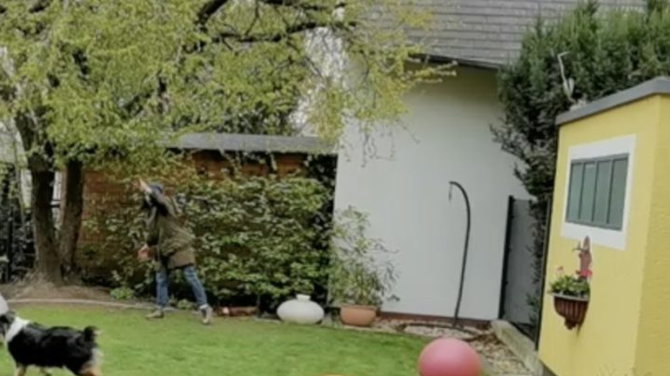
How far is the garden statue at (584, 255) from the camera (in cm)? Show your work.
Edges: (586, 235), (586, 279)
True size ≈ 38.3 cm
Apparent size = 279 - 235 = 44 px
Focal length ≈ 980 px
Distance from the camera = focal length * true size / apparent size = 980 * 38.3 / 44 = 853.0 cm
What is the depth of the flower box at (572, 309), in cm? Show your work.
Edges: (553, 303), (588, 303)
True size ≈ 30.9 cm
Apparent size = 588 - 553 = 35 px
Distance from the camera = focal length * true size / apparent size = 980 * 30.9 / 35 = 865.2 cm
